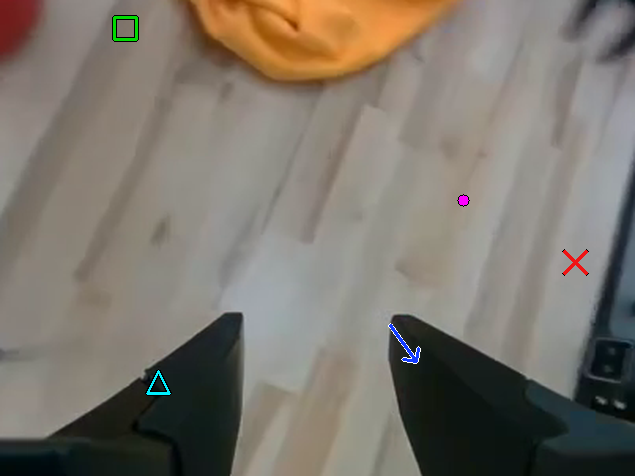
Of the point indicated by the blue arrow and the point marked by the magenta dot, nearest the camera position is the point indicated by the blue arrow.
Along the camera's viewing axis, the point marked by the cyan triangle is 71 millimeters out.
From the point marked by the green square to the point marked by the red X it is 519 millimeters.
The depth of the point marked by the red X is 576 millimeters.
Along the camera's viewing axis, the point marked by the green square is 456 millimeters out.
